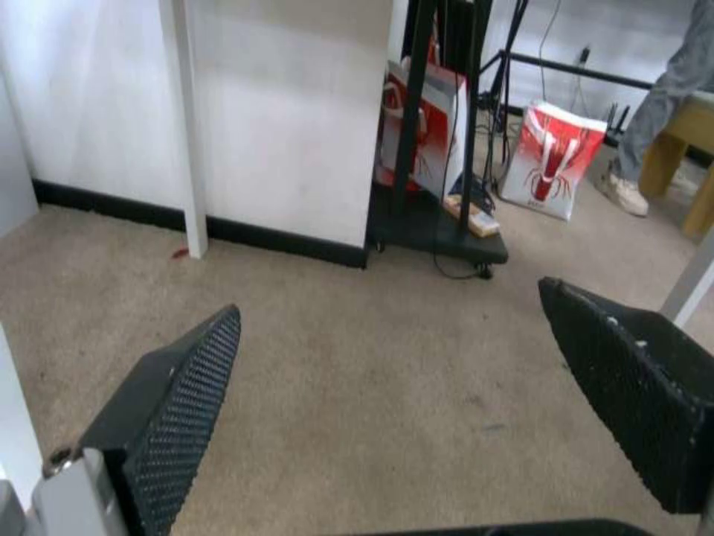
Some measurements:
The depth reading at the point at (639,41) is 2566 millimeters.
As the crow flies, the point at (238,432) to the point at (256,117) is 543 millimeters.
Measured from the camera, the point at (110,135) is 896 millimeters away.
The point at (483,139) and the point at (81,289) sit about 1880 millimeters from each other.
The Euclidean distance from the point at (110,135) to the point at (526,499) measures 1105 millimeters.
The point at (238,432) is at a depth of 613 millimeters.
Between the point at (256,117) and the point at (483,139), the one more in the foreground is the point at (256,117).
